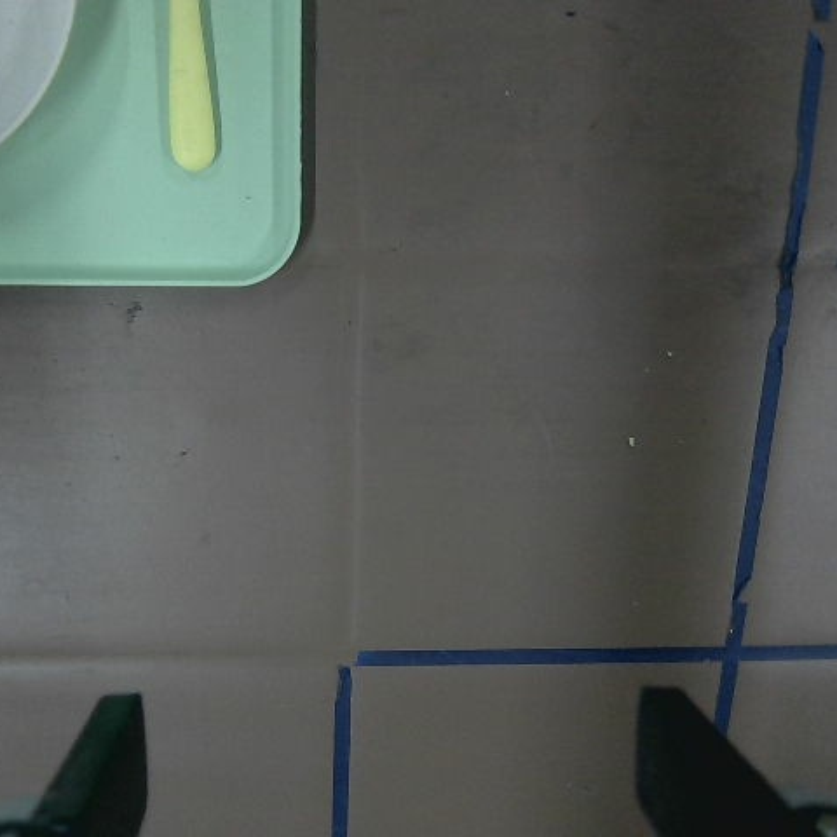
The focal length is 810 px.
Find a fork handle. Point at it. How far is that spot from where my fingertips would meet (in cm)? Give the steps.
Where the fingertips would meet: at (387, 716), depth ≈ 16.0 cm
Fork handle: at (189, 88), depth ≈ 40.0 cm
Forward = object depth - fingertip depth = 40.0 - 16.0 = 24.0 cm
Right of the fingertips ≈ -8.2 cm
Down from the fingertips ≈ -22.2 cm
Straight-line distance = √(forward² + right² + down²) = √(24.0² + (-8.2)² + (-22.2)²) = 33.7 cm
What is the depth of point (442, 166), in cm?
41.8
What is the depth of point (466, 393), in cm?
44.9
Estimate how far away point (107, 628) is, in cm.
47.6
